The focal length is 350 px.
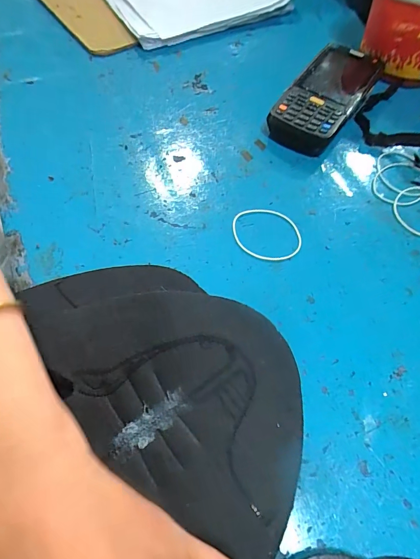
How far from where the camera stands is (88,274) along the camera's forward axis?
27.4 cm

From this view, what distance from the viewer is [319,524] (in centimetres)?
20.4

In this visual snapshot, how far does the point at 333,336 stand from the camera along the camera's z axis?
0.855 feet

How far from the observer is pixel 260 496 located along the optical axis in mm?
189

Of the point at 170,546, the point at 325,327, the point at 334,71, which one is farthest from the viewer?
the point at 334,71

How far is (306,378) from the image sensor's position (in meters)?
0.24

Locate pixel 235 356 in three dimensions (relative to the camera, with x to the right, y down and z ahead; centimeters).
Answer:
(1.7, 5.0, 22.7)

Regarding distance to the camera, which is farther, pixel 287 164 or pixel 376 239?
pixel 287 164

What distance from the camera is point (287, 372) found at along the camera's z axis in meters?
0.23

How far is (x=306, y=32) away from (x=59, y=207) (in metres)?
0.40

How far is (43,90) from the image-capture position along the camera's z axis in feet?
1.24

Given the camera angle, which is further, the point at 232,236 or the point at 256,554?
the point at 232,236

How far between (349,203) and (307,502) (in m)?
0.24

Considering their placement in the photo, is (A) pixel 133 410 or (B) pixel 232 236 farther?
(B) pixel 232 236

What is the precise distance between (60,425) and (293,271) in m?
0.20

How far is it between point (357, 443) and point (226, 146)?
280 millimetres

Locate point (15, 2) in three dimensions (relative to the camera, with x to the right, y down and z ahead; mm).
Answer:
(-259, -370, 470)

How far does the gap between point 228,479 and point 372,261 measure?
202 mm

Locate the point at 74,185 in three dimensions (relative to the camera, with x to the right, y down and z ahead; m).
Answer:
(-0.121, -0.084, 0.316)

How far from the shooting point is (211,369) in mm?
222

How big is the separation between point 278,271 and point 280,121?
0.16m

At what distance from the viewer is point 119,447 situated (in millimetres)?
197

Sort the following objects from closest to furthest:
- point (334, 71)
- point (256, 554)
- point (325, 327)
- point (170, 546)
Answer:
point (170, 546) < point (256, 554) < point (325, 327) < point (334, 71)
